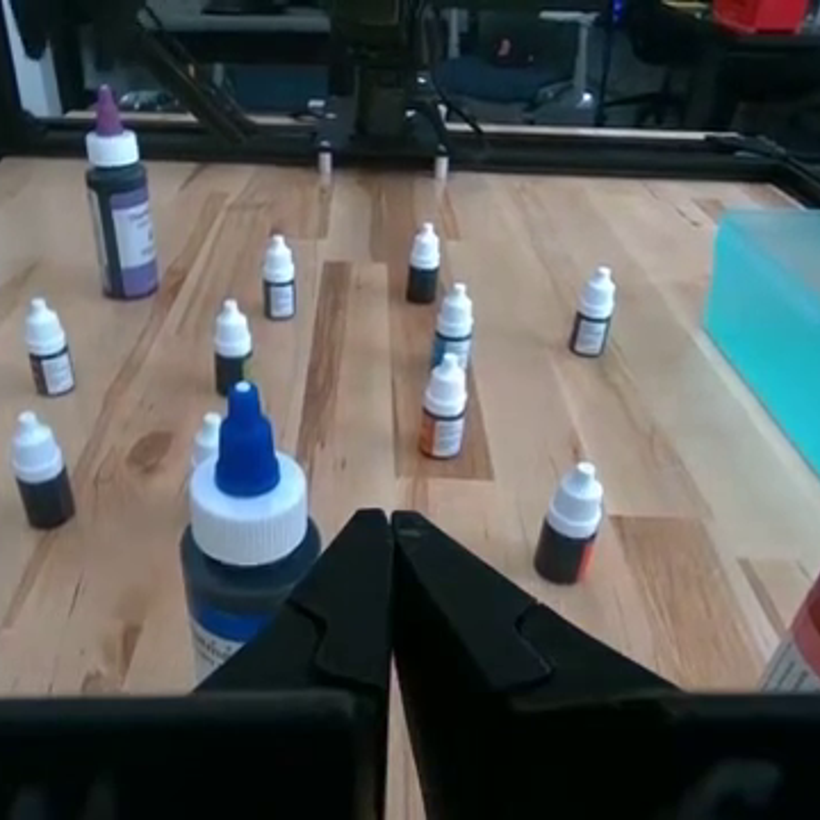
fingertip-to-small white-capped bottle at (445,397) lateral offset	41 mm right
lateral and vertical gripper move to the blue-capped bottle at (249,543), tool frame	28 mm left; 30 mm down
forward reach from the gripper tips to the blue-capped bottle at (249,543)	50 mm
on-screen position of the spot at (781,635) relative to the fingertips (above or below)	below
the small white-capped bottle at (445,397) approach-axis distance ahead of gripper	205 mm
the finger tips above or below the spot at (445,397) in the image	below
